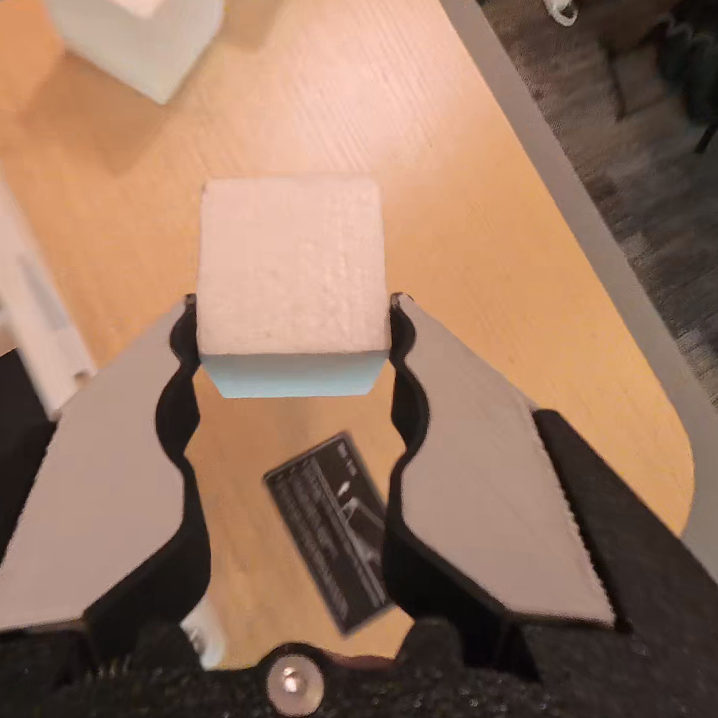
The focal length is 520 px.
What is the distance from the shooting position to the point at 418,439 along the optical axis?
0.094 m

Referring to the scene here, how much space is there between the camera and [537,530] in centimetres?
7.6

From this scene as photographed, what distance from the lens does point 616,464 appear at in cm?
24.1

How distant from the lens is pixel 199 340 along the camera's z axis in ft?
0.396

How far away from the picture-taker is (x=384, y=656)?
0.205 meters

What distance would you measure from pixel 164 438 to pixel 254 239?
61mm

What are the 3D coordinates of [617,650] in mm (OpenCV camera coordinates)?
(29, 33, 63)

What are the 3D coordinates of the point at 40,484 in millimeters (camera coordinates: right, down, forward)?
(-48, 19, 73)

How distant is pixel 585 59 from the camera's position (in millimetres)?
1625

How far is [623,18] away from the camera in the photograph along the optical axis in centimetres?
170.2

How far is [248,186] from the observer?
0.433 feet

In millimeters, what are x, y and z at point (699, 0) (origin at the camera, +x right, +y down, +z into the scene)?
(933, -1005, 1558)

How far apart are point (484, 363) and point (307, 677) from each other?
0.074 m

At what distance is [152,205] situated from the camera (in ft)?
0.677

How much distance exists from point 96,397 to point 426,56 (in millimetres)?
231
